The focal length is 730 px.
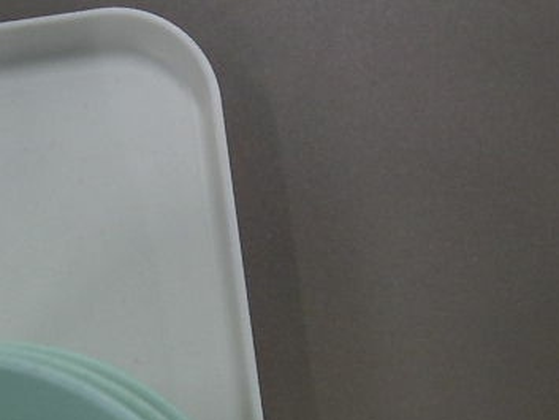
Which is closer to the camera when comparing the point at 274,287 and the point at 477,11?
the point at 274,287

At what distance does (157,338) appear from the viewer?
0.232 metres

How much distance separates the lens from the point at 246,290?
0.776 feet

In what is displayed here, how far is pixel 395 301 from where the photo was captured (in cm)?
24.0

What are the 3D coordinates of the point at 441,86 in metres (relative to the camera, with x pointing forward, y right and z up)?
(0.253, 0.053, 0.040)

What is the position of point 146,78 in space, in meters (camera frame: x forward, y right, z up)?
(0.247, -0.045, 0.044)

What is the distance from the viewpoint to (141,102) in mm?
246

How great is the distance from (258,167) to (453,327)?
3.21 inches

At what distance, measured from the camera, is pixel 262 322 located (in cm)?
23.6

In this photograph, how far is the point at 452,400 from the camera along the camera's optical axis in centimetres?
23.5

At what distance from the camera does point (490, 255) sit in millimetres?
244

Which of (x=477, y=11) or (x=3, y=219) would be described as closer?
(x=3, y=219)

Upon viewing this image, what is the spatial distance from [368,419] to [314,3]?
13.9cm

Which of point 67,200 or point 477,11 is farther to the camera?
point 477,11

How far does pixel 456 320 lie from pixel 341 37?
0.101 metres

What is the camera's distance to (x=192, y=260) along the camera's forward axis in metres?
0.237

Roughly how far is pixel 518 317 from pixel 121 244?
0.427ft

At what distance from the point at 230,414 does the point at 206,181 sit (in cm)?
7.6

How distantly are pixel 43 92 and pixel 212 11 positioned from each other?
2.50 inches

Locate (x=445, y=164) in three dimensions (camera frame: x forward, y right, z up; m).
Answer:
(0.249, 0.054, 0.015)

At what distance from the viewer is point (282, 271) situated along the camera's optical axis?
239 millimetres
